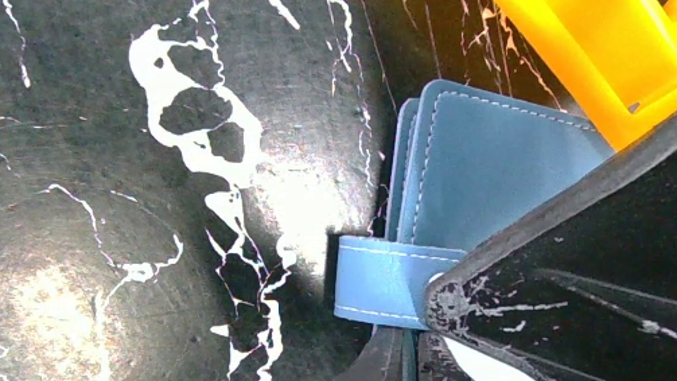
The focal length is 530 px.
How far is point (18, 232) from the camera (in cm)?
12.3
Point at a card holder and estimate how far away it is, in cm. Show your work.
Pixel: (501, 156)
Edges: (335, 290), (534, 104)
Size in pixels = sqrt((534 - 335)^2 + (290 - 104)^2) = 272 px
True size ≈ 7.4 cm
Distance = focal length * true size / size in pixels = 530 * 7.4 / 272 = 14.4 cm
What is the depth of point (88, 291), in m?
0.13
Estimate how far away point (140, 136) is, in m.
0.13
